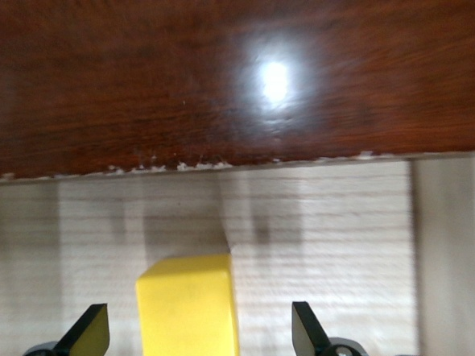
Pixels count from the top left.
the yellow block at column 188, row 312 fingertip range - 2 centimetres
